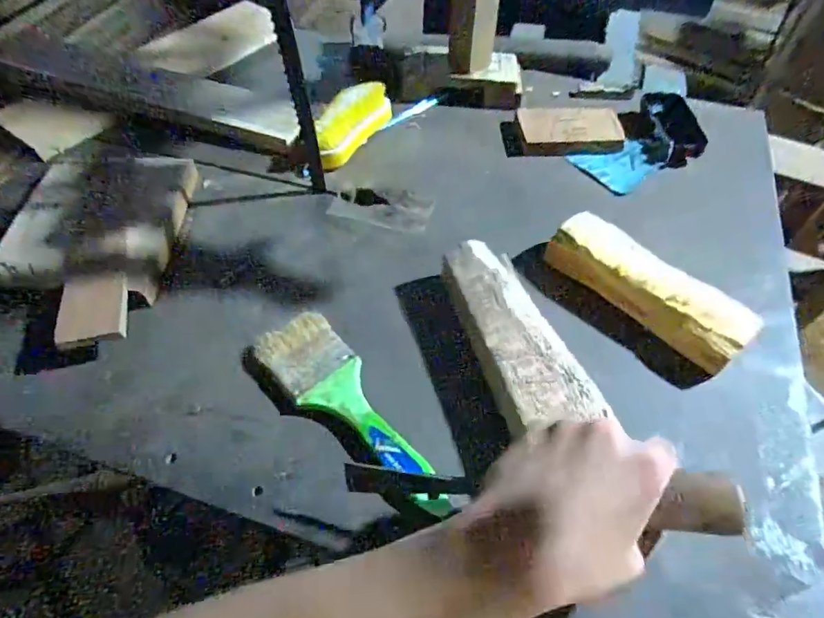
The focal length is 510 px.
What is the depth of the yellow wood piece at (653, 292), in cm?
44.4
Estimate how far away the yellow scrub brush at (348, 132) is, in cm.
56.6
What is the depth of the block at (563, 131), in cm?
59.6
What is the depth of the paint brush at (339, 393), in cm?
38.2
